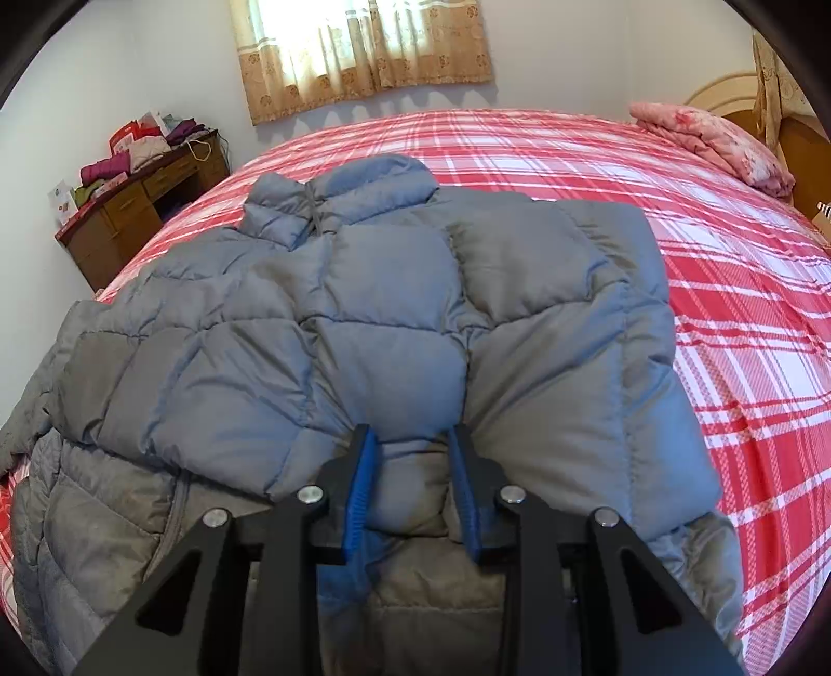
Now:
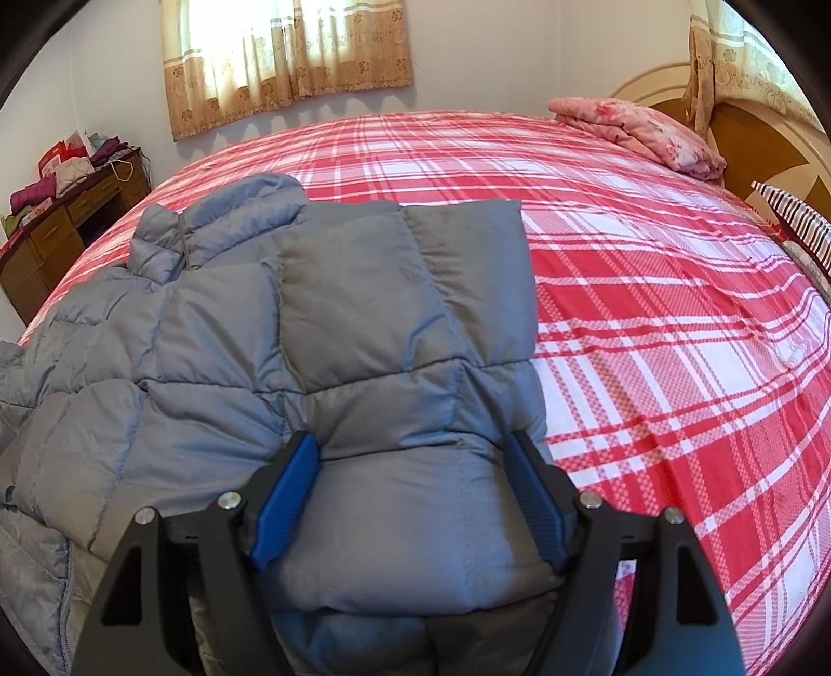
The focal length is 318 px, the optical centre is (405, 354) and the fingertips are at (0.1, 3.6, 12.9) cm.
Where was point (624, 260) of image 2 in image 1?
[716, 270]
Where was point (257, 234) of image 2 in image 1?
[394, 209]
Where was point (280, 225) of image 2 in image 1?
[416, 203]
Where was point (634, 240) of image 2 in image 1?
[723, 252]
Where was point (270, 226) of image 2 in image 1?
[406, 202]
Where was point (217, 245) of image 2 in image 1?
[354, 214]
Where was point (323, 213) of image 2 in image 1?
[462, 196]
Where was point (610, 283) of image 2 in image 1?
[707, 288]
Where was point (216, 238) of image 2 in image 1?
[352, 208]
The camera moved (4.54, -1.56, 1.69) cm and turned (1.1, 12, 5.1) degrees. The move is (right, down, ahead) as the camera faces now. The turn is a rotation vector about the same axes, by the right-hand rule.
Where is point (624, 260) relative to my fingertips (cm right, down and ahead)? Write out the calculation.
In image 1: (716, 270)
Lens distortion: too large to triangulate
Depth by eye ≈ 19.2 cm
Right of the camera ≈ 16.6 cm
Down from the camera ≈ -7.1 cm
Offset = (right, down, depth) - fingertips = (16.6, -7.1, 19.2) - (0.1, 3.6, 12.9) = (16.5, -10.7, 6.3) cm
Would closing now pinch that exact spot? no
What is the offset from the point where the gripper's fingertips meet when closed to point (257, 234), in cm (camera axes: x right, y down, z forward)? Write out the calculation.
In image 1: (394, 209)
Lens distortion: too large to triangulate
Depth by eye ≈ 20.9 cm
Right of the camera ≈ -11.2 cm
Down from the camera ≈ -9.0 cm
Offset = (right, down, depth) - fingertips = (-11.2, -9.0, 20.9) - (0.1, 3.6, 12.9) = (-11.3, -12.6, 8.0) cm
Would closing now pinch that exact spot? no
